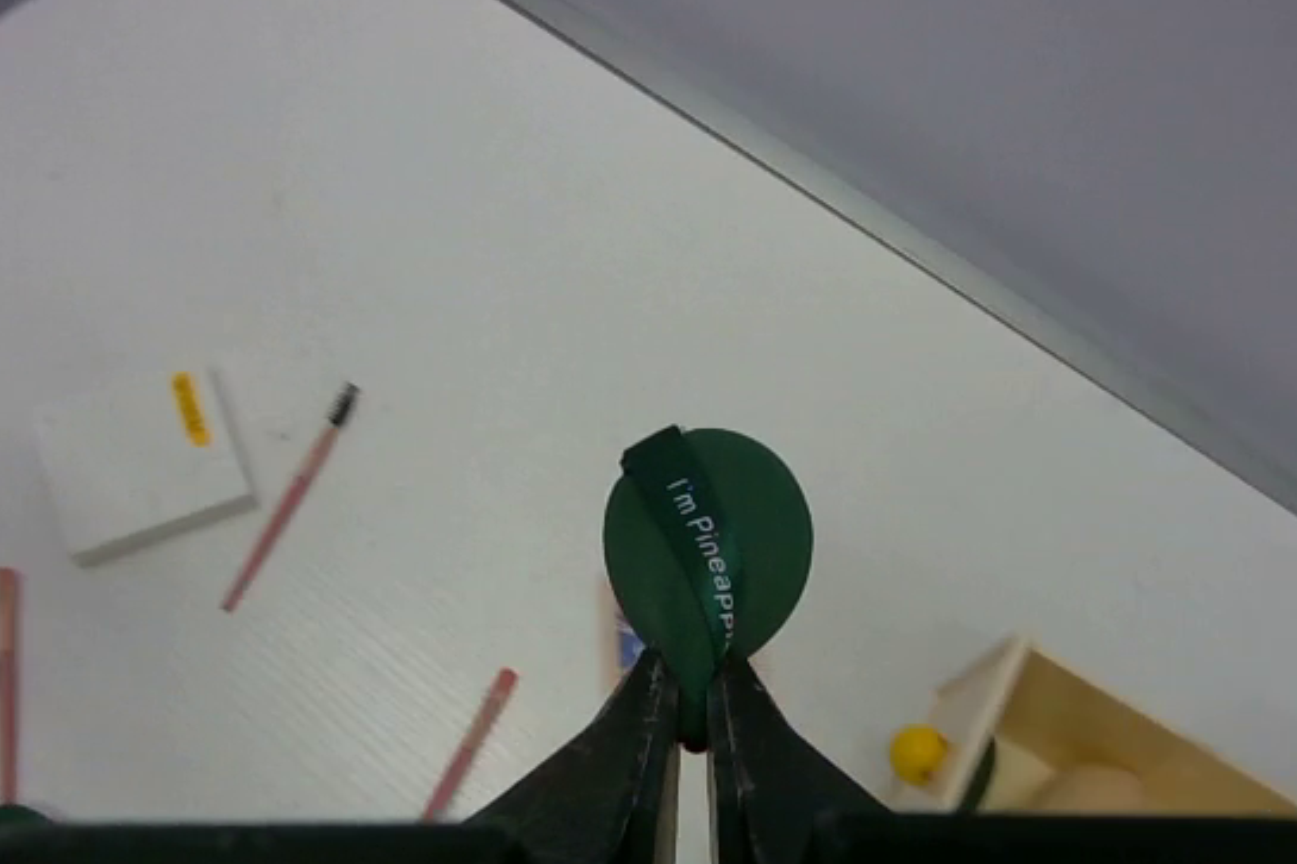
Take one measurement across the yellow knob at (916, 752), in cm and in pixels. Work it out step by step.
Actual size ≈ 1.9 cm
Edges: (903, 781), (930, 726)
Size in the image = sqrt((930 - 903)^2 + (781 - 726)^2) = 61 px
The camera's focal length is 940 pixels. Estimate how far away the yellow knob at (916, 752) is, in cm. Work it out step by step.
Depth = focal length * actual size / size in the image = 940 * 1.9 / 61 = 29.3 cm
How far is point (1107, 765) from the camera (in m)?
0.309
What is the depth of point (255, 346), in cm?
44.4
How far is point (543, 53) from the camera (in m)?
0.536
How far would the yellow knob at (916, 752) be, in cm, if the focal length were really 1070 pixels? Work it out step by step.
Depth = focal length * actual size / size in the image = 1070 * 1.9 / 61 = 33.3 cm
